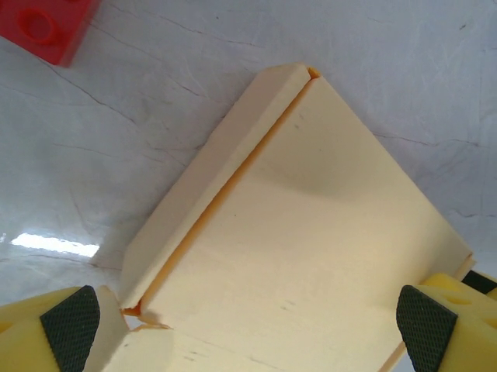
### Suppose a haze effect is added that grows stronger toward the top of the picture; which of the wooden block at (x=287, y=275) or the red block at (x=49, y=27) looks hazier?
the red block

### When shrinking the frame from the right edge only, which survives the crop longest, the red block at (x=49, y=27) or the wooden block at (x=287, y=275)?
the red block

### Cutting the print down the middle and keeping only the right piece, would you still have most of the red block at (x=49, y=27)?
no

